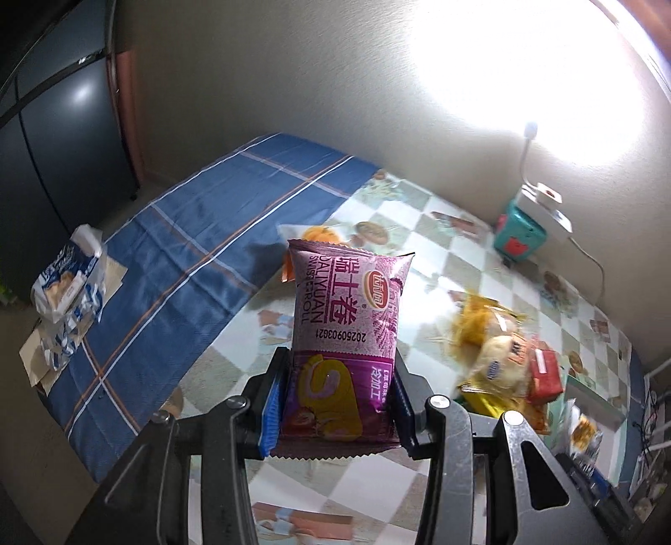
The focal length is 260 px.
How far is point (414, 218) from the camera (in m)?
0.41
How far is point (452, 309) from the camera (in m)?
0.32
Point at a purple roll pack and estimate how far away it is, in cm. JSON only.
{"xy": [346, 336], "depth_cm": 9.1}
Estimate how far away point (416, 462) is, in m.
0.20
